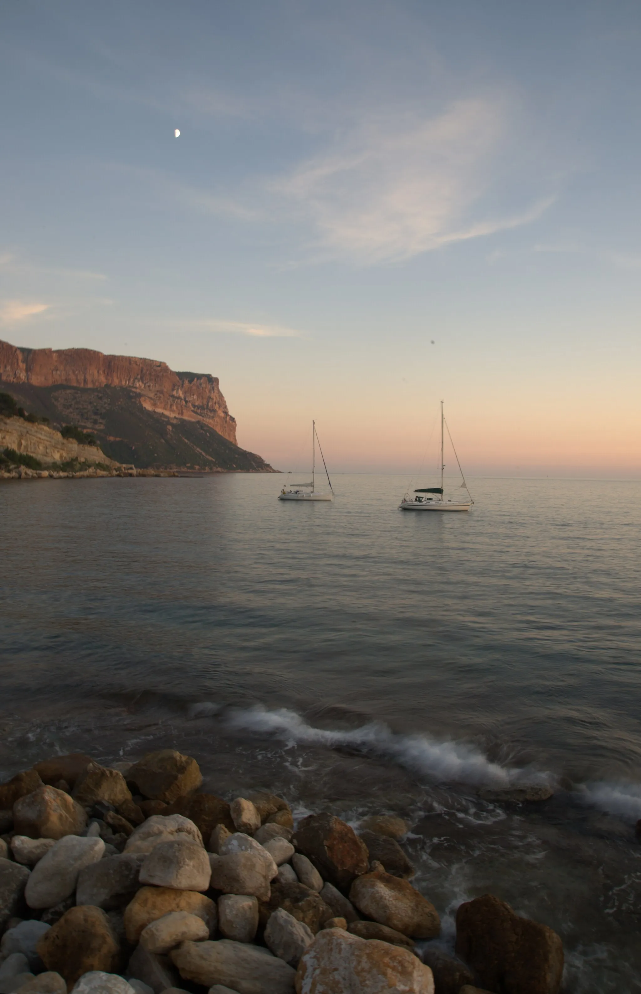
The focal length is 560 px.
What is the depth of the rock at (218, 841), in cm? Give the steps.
Edge pixels: (225, 826), (210, 852)
Actual size ≈ 36.4 cm
Size in the image = √((225 − 210)² + (852 − 826)²) = 30 px
Depth = focal length × actual size ÷ size in the image = 560 × 36.4 ÷ 30 = 679.5 cm
